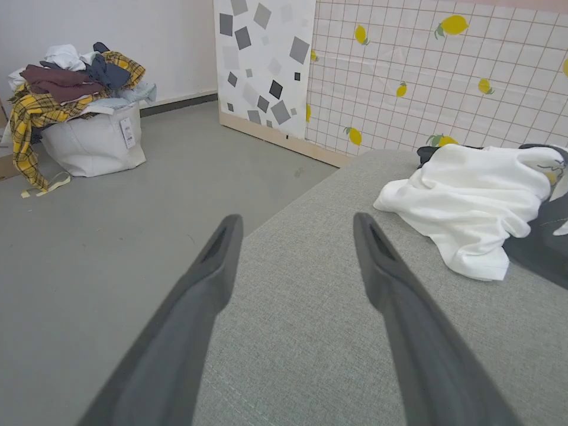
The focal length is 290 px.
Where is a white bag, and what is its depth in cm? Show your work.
Location: (92, 144)
Opposite edges: (88, 118), (101, 175)
Apparent span = √((101 − 88)² + (175 − 118)²) = 58 px
Physical span ≈ 22.4 cm
Depth = focal length × physical span ÷ apparent span = 290 × 22.4 ÷ 58 = 112.0 cm
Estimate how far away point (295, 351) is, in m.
0.215
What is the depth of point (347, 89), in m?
1.082
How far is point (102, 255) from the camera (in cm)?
79.7
